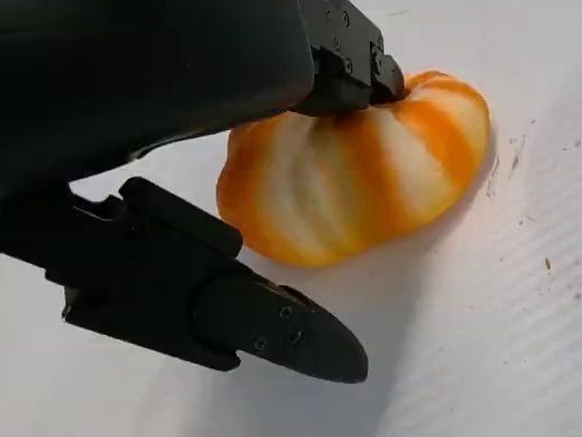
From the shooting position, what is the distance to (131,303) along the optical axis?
0.283 ft

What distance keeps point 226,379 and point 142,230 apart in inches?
4.08

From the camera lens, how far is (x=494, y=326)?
0.134 metres

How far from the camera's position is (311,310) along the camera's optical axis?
0.104 metres

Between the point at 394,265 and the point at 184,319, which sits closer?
the point at 184,319

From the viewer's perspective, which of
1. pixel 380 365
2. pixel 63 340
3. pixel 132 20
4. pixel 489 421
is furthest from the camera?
pixel 63 340

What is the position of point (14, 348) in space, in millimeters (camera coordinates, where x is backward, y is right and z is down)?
(-251, -152, 72)

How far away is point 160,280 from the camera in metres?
0.089

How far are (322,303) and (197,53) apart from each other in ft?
0.398

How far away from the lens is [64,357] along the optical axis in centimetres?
22.6

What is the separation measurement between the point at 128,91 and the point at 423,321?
12.0cm

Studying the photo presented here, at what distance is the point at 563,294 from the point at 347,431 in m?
0.080

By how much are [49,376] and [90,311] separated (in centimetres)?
17.3

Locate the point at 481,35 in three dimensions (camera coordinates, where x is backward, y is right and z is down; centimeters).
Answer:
(-21.4, 9.7, -9.4)

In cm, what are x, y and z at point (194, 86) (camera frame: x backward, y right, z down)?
(-6.7, -1.4, -2.0)

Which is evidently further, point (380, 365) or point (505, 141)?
point (505, 141)

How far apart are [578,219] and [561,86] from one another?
0.221ft

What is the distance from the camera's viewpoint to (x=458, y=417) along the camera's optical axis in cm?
12.4

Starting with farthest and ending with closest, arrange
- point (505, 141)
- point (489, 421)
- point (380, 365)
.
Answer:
point (505, 141), point (380, 365), point (489, 421)

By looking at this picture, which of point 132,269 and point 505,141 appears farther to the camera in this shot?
point 505,141

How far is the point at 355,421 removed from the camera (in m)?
0.138

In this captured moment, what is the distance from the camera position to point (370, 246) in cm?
16.6

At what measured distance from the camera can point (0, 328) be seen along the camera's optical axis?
0.271m
